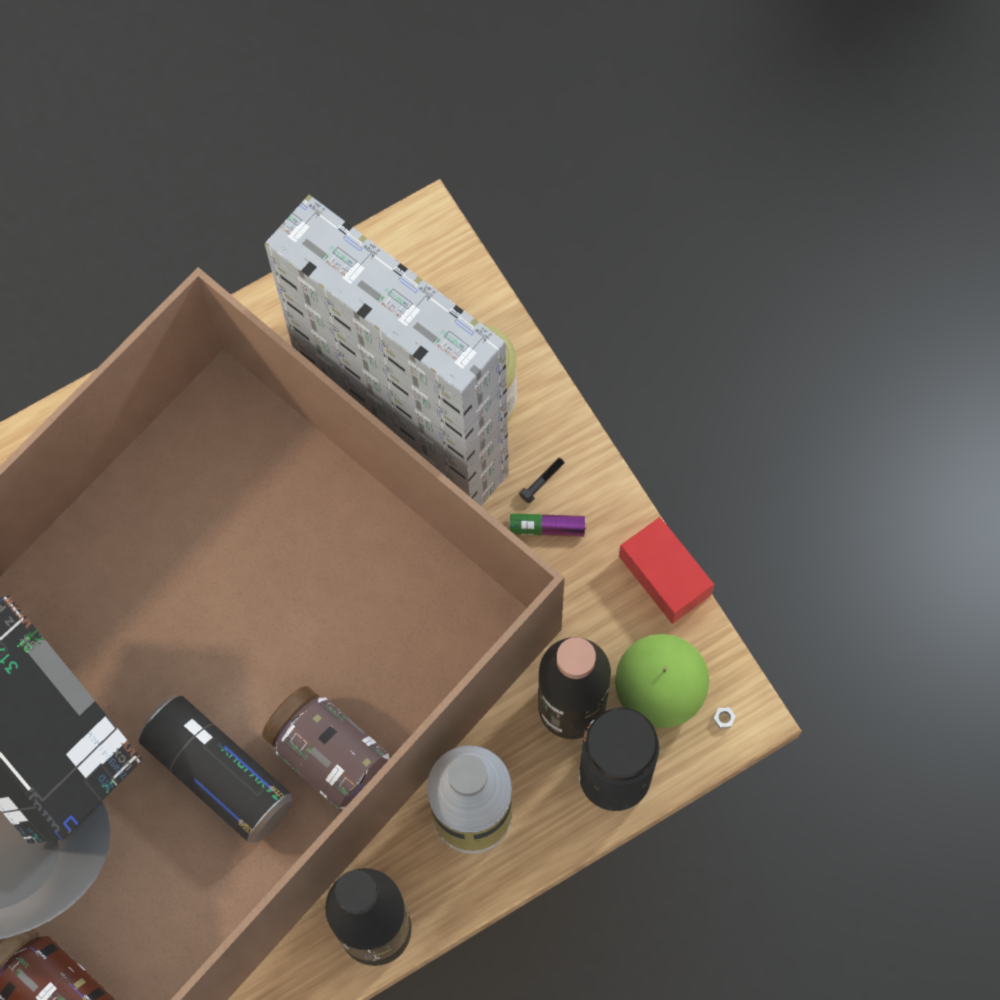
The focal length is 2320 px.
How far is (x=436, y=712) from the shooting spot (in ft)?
5.887

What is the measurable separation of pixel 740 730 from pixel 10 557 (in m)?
0.641

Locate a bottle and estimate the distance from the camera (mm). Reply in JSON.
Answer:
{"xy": [470, 799], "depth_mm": 1787}

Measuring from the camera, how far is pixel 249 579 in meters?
2.001

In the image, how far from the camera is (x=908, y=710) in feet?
9.030

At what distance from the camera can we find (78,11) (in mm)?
3043

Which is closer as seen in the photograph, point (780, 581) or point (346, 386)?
point (346, 386)

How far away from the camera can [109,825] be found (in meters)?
1.878

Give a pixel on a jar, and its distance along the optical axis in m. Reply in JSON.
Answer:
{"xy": [618, 759], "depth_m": 1.807}

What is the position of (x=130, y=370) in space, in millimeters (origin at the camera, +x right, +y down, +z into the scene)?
(-307, -108, 1926)

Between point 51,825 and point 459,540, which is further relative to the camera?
point 459,540

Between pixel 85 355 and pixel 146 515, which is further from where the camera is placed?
pixel 85 355

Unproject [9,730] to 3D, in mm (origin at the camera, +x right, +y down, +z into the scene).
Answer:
(-383, 180, 1809)

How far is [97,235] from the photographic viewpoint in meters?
2.947

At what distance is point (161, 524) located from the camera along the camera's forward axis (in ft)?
6.617

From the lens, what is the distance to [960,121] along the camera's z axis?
2.981 m

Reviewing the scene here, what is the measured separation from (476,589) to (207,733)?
0.263 metres

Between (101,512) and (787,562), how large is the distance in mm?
1053

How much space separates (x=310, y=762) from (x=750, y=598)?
101.2 centimetres
